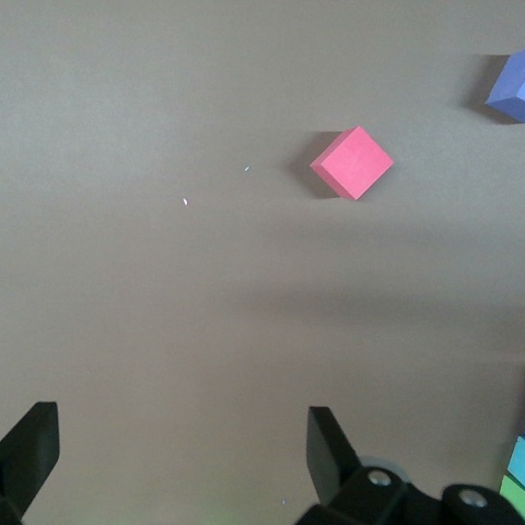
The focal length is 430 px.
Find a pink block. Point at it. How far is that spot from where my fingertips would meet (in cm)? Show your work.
Where the fingertips would meet: at (183, 427), depth: about 16.4 cm
Pink block: at (351, 164), depth: about 48.7 cm
Forward = object depth - fingertip depth = 48.7 - 16.4 = 32.3 cm
Right of the fingertips: about 17.3 cm
Down from the fingertips: about -18.1 cm
Total distance = sqrt(forward^2 + right^2 + down^2) = sqrt(32.3^2 + 17.3^2 + (-18.1)^2) = 40.9 cm
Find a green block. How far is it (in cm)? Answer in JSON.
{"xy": [524, 505], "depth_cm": 59.8}
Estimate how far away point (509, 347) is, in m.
0.592
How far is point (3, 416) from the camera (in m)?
0.629
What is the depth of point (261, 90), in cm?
52.5
